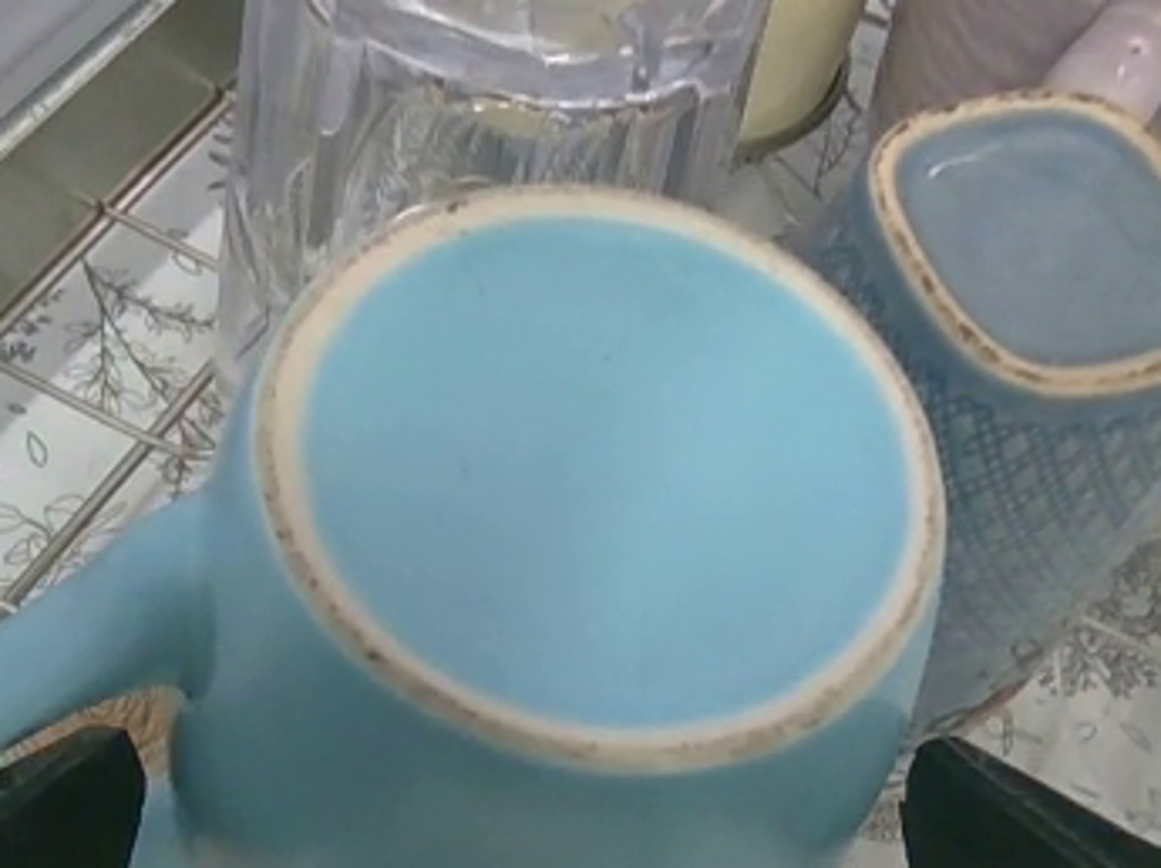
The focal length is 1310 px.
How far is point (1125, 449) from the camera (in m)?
0.15
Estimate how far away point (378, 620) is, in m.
0.10
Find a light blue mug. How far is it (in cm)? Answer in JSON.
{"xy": [1028, 247], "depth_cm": 14.6}
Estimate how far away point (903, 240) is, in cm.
14.4
